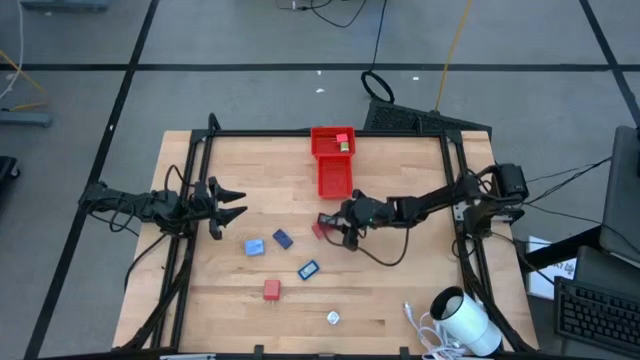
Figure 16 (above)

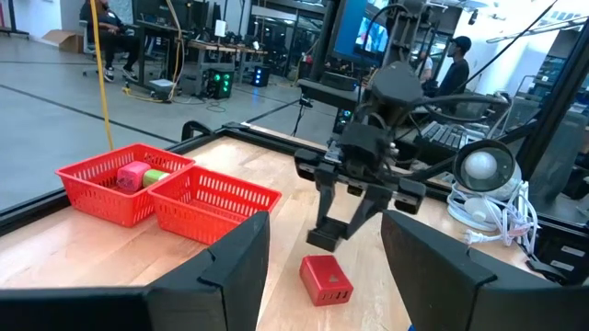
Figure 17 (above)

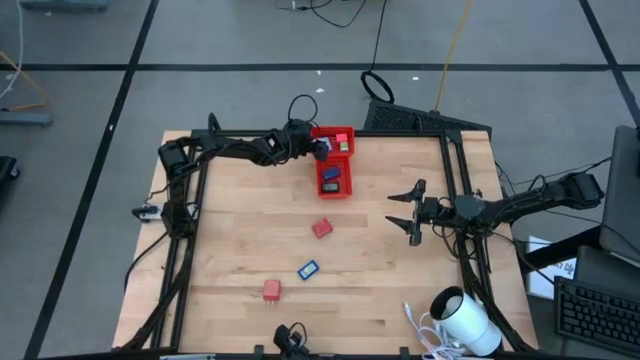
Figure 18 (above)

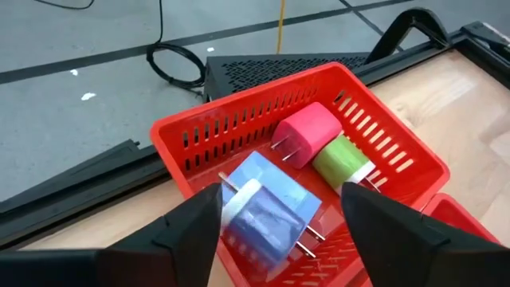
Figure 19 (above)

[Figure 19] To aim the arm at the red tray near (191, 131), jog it 0.047 m to the left and 0.014 m up.
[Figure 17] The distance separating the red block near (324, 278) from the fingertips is 0.260 m.
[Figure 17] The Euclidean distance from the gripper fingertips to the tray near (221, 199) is 0.384 m.
